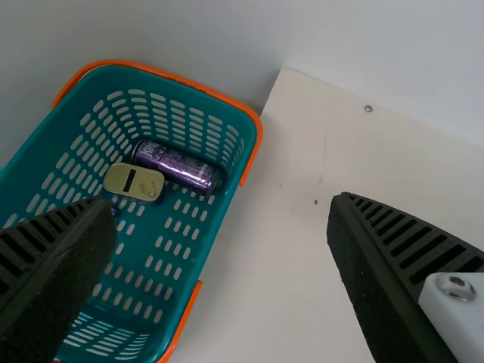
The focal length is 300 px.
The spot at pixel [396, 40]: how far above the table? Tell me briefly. Its height is 0.123 m.
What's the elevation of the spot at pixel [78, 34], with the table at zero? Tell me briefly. It's 0.000 m up.
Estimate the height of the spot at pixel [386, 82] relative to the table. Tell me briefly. Its height is 0.054 m.
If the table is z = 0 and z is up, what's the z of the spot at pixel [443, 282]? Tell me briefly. It's 0.343 m up.
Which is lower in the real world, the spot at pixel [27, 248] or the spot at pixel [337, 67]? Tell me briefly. It's the spot at pixel [337, 67].
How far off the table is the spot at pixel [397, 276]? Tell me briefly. It's 0.332 m up.
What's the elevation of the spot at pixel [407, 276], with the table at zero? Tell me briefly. It's 0.332 m up.
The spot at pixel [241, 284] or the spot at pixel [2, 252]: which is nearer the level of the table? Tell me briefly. It's the spot at pixel [241, 284].
